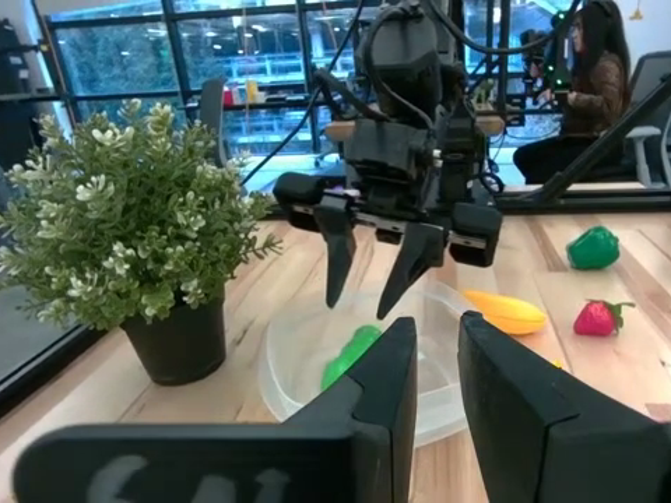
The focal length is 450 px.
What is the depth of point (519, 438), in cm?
6.7
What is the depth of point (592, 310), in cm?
41.7
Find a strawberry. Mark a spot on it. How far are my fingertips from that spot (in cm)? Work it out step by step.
Where the fingertips would meet: pixel (433, 335), depth ≈ 11.0 cm
Strawberry: pixel (600, 320), depth ≈ 41.2 cm
Forward = object depth − fingertip depth = 41.2 − 11.0 = 30.2 cm
Right of the fingertips ≈ 18.1 cm
Down from the fingertips ≈ 4.0 cm
Total distance = √(forward² + right² + down²) = √(30.2² + 18.1² + 4.0²) = 35.4 cm
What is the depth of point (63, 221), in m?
0.28
